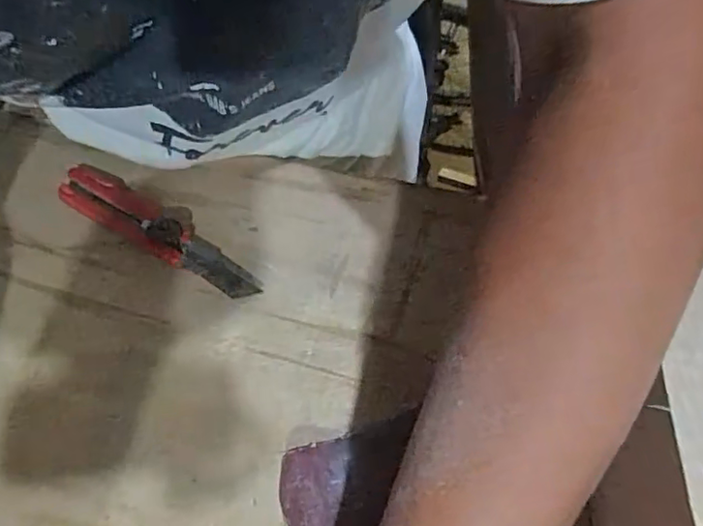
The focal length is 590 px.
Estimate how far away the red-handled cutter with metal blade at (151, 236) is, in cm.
40.1
